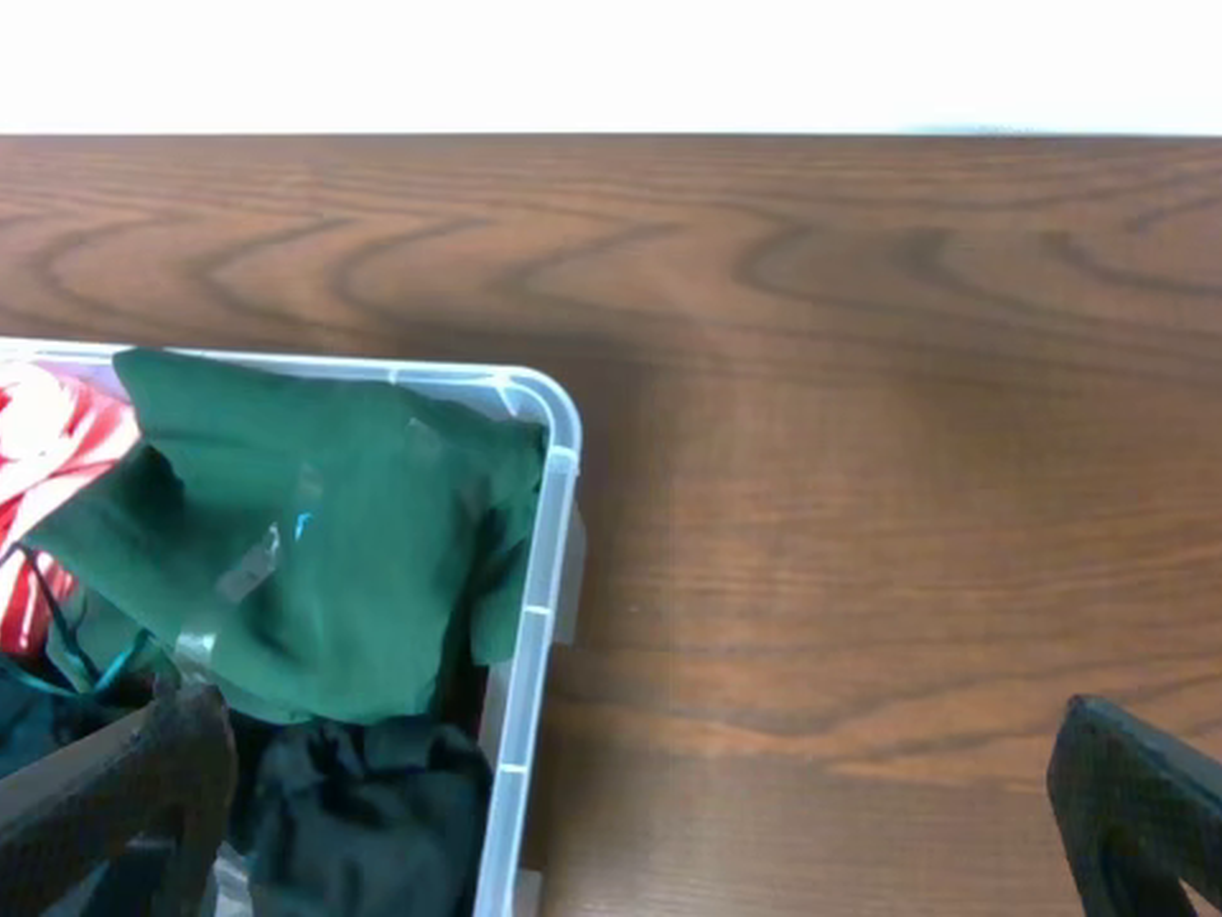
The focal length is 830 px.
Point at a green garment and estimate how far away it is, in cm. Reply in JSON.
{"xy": [306, 520], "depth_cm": 29.8}
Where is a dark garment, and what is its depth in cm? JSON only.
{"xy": [362, 831], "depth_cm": 26.1}
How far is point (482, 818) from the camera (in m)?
0.27
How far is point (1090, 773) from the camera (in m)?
0.09
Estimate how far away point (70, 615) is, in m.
0.30
